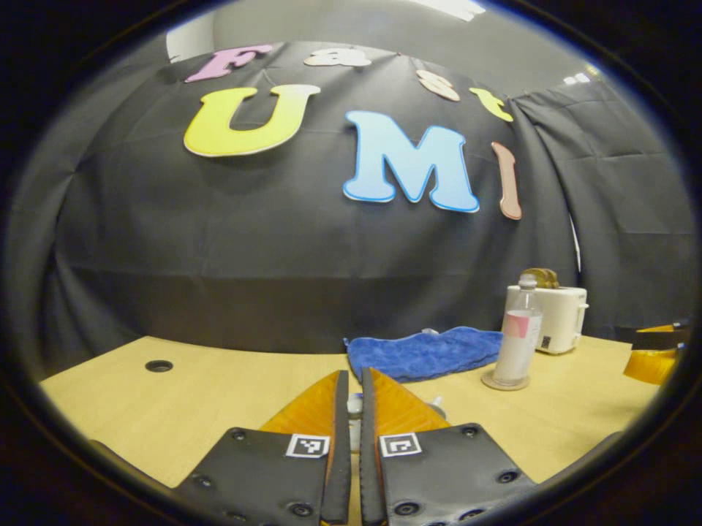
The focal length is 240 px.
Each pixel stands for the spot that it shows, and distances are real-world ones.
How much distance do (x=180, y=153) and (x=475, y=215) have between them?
0.791 m

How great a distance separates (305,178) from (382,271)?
286 mm

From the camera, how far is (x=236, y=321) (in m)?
0.435

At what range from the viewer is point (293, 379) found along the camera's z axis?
34.0 centimetres

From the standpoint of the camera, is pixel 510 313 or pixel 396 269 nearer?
pixel 510 313

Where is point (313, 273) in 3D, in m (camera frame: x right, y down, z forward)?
(-0.076, 0.024, 0.469)

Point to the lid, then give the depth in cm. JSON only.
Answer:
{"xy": [355, 410], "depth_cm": 9.0}

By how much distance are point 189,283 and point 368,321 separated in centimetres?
40.4

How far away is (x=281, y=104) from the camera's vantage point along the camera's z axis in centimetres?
45.9

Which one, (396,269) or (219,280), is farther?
(396,269)

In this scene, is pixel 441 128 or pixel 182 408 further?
pixel 441 128

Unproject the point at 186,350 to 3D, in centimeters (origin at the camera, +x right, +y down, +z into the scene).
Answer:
(-35.6, 21.1, 37.8)

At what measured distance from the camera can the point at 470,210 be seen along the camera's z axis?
0.560 metres

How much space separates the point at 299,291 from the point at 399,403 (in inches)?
15.57

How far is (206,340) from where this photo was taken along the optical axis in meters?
0.421

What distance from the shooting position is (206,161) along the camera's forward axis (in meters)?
0.416

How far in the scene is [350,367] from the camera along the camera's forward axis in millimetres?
408

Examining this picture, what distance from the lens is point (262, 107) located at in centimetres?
45.1
